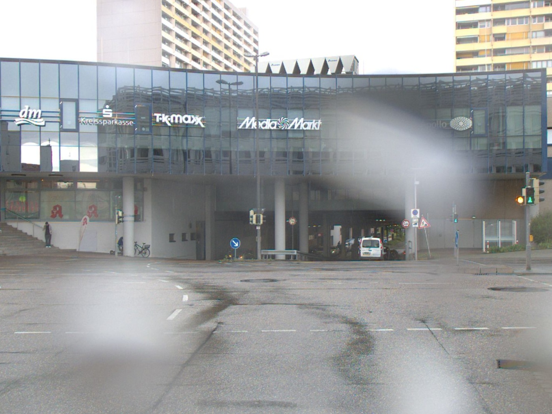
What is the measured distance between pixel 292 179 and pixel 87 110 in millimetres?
17137

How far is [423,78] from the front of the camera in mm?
47662

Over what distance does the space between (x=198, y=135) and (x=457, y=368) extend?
4037cm

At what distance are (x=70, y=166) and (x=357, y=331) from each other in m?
36.6

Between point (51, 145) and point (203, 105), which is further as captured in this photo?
point (203, 105)

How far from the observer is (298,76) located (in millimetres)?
47364

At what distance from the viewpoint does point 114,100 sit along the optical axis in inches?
1717

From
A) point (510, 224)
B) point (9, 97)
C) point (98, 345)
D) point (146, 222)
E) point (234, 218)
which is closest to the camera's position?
point (98, 345)

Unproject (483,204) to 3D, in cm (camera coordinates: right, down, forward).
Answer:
(1709, -20, 5425)

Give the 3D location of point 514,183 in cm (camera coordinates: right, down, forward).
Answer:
(1945, -178, 5357)

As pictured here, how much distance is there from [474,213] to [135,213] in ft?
90.2

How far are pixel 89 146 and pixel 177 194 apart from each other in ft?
39.1

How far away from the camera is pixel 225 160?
39202 mm

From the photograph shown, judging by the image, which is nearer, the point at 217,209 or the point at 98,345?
the point at 98,345

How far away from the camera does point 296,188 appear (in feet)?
193

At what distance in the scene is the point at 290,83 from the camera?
155 ft

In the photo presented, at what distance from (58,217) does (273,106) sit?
17.3 meters

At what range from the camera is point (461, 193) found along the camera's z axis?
5470 cm

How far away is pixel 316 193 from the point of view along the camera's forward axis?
58.1 meters

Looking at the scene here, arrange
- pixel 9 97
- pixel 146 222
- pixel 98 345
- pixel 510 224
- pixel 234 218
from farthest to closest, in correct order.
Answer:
pixel 234 218 > pixel 510 224 > pixel 146 222 > pixel 9 97 > pixel 98 345

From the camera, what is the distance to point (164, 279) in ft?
68.3

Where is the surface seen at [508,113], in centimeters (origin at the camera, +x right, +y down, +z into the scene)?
(1657, -637, 4694)

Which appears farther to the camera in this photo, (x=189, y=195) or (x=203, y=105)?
(x=189, y=195)
